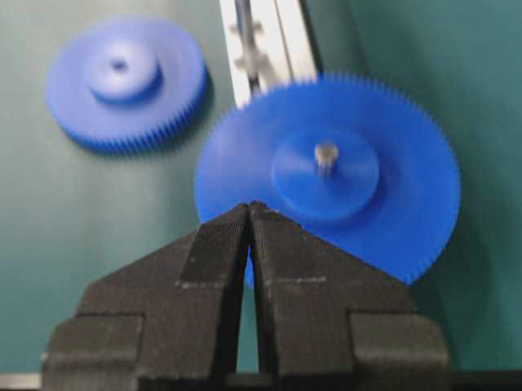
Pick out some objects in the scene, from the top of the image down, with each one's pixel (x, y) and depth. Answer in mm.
1. blue plastic gear: [124, 85]; 380 mm
2. blue plastic gear: [354, 161]; 294 mm

